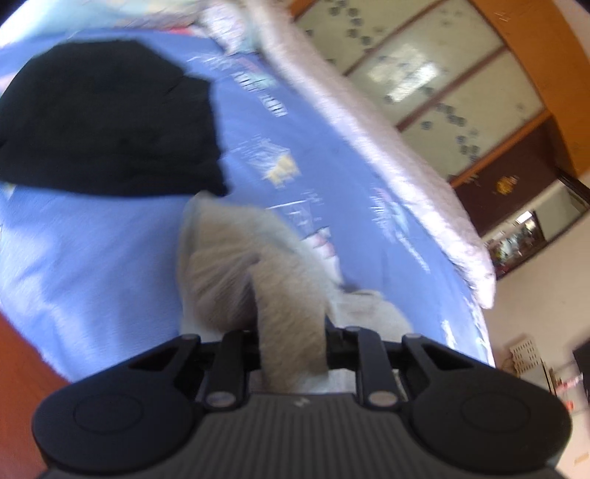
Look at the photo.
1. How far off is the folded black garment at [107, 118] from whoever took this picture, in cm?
The distance from the camera to the folded black garment at [107, 118] is 16.6 cm.
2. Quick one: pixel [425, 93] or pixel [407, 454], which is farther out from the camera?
Looking at pixel [407, 454] and pixel [425, 93], the one further back is pixel [425, 93].
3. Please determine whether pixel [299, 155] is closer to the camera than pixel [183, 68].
nope
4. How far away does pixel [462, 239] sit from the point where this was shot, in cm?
From the lens, pixel [462, 239] is about 101.8 cm away.
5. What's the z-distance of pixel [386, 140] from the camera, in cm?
The range from the camera to pixel [386, 140] is 106.1 cm.
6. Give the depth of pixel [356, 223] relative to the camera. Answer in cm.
From where the picture was taken, pixel [356, 223] is about 52.6 cm away.
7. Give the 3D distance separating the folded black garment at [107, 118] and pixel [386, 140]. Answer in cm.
From the folded black garment at [107, 118] to pixel [386, 140] it is 110.1 cm.
